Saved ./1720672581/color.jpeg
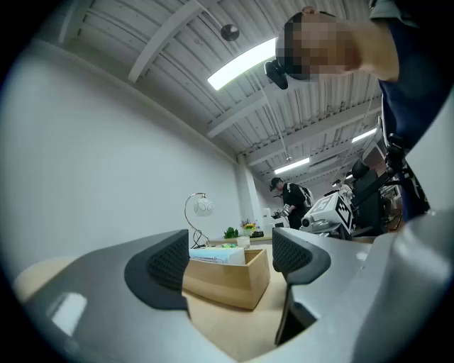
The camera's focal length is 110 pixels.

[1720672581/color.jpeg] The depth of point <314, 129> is 2.3 meters.
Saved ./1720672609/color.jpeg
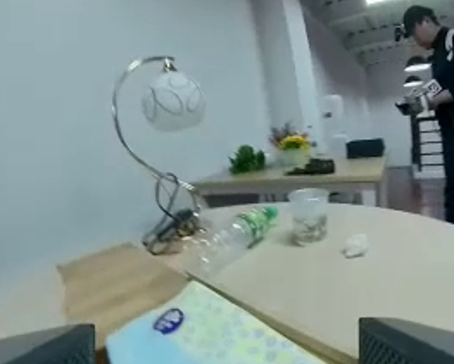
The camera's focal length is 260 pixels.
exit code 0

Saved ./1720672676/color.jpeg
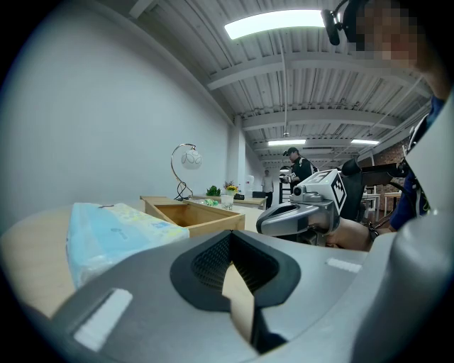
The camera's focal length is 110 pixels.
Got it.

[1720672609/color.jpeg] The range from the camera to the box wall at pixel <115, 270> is 0.3 meters.
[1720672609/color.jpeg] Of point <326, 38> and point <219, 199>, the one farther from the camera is point <326, 38>.
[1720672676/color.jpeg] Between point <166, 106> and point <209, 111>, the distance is 1.1 meters.
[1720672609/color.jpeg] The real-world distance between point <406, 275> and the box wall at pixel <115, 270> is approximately 0.4 meters.
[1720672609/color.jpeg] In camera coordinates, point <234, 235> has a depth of 0.4 meters.
